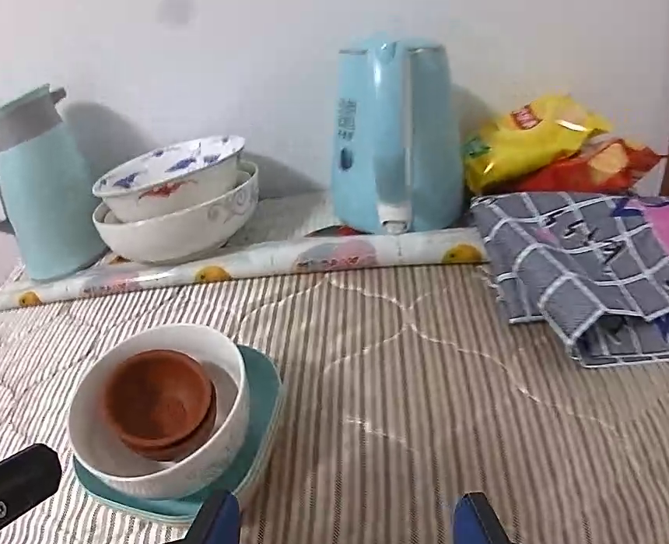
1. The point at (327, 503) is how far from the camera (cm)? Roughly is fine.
Looks like 28 centimeters.
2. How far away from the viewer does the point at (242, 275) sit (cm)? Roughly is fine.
About 48 centimeters.
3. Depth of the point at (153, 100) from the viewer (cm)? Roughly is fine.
I'd estimate 57 centimeters.
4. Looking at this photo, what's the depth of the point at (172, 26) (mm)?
Around 522 millimeters.
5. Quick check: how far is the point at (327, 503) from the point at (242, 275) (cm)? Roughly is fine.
Roughly 26 centimeters in a straight line.
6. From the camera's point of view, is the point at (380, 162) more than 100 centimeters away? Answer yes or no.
no
